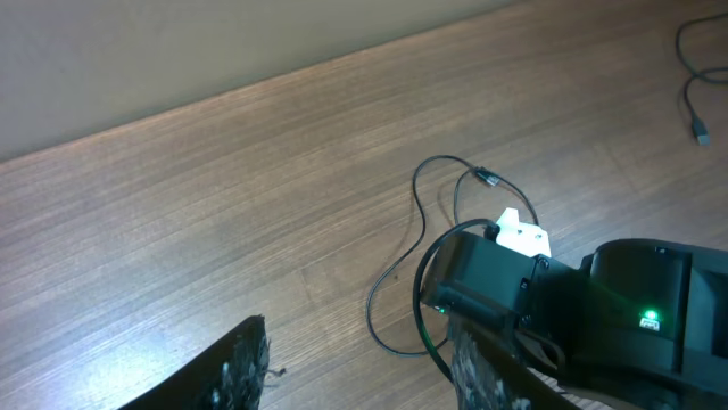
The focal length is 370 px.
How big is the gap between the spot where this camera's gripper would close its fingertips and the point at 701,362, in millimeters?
161

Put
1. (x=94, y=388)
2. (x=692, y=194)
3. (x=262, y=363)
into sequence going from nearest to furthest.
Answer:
(x=262, y=363) → (x=94, y=388) → (x=692, y=194)

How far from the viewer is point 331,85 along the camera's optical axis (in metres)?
0.550

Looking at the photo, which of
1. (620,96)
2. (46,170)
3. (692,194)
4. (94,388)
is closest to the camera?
(94,388)

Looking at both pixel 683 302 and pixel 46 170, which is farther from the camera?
pixel 46 170

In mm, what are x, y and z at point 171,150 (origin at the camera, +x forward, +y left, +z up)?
(490, 258, 73)

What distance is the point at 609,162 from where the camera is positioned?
540mm

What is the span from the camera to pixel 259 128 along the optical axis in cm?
51.4

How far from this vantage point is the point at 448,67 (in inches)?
22.92

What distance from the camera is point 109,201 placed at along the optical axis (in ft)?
1.504

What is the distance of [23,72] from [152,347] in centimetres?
33.0

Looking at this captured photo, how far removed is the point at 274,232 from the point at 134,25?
0.279m

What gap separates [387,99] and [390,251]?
231 mm

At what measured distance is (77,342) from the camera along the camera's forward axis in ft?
1.305

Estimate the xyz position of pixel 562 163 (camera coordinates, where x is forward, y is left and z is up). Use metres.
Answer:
(0.533, -0.288, 0.062)

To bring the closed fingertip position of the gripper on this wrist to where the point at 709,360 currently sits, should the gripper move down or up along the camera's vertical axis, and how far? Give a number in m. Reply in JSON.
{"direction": "down", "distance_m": 0.032}

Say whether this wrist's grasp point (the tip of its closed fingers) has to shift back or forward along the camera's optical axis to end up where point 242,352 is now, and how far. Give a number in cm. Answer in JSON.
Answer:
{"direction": "back", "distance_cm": 1.9}

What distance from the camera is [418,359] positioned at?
419 millimetres

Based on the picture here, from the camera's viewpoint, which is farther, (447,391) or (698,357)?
(447,391)

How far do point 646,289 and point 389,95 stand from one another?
0.440m

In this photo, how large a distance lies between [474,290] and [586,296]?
6.1 cm

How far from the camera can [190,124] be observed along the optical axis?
0.507 m

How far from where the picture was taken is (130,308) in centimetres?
41.4

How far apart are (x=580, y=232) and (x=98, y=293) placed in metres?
0.604

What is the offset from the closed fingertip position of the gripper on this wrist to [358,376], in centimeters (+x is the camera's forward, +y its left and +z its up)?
(31.2, 0.5, -15.5)

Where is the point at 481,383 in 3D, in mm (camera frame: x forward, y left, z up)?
(73, -23, -35)
